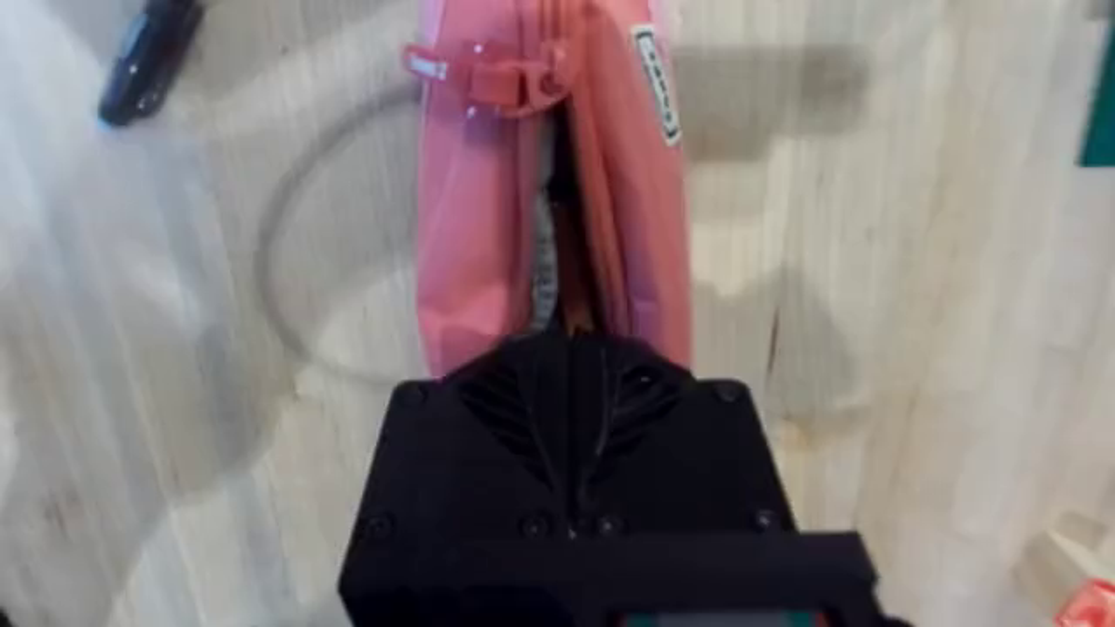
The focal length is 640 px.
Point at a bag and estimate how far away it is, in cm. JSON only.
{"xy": [520, 60], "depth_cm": 16.2}
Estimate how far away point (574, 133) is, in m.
0.18
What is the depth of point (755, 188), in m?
0.25
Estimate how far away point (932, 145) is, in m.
0.25
